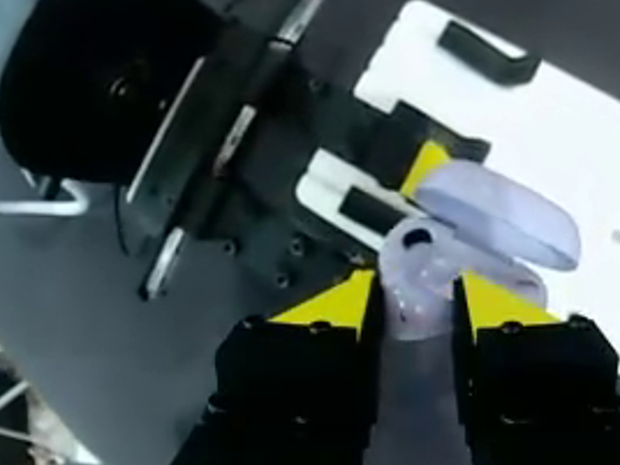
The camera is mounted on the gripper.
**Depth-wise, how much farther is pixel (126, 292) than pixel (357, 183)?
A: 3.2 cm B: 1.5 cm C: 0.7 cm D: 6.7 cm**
D

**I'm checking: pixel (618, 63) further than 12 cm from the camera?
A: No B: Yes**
B

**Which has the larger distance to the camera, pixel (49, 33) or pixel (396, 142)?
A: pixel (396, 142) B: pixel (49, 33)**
A

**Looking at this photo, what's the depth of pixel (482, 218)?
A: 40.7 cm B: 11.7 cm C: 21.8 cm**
B

